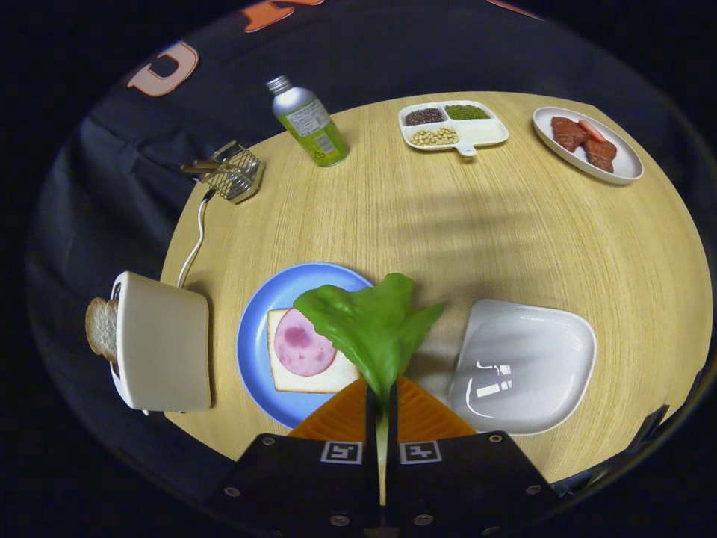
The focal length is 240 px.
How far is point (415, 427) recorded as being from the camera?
0.078 metres

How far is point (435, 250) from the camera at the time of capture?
0.249 m

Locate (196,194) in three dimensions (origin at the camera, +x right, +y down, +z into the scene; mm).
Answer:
(-477, -250, 570)

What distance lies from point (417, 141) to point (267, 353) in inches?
15.27

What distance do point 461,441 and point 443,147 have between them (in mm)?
348

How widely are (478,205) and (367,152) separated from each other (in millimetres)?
208

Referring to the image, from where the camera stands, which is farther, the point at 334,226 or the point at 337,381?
the point at 334,226

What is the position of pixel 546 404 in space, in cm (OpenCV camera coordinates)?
(17.1, 14.5, 14.2)

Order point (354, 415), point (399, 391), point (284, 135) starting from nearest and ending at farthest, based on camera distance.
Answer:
point (354, 415), point (399, 391), point (284, 135)

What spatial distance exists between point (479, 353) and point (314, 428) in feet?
0.552

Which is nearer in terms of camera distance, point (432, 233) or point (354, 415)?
point (354, 415)

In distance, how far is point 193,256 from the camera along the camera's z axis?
17.46 inches

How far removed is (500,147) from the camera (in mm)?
266

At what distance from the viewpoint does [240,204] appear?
0.434m

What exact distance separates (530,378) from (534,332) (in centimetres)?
5.1

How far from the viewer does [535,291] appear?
0.193 meters

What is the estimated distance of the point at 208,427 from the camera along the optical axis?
0.938ft

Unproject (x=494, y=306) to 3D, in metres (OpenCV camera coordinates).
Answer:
(0.125, 0.039, 0.199)

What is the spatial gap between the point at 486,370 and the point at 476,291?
89mm

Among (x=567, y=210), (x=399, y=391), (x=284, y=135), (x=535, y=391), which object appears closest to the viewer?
(x=399, y=391)

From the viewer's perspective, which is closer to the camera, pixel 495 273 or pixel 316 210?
pixel 495 273

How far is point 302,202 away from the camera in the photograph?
35.9cm

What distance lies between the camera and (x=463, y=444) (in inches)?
2.22
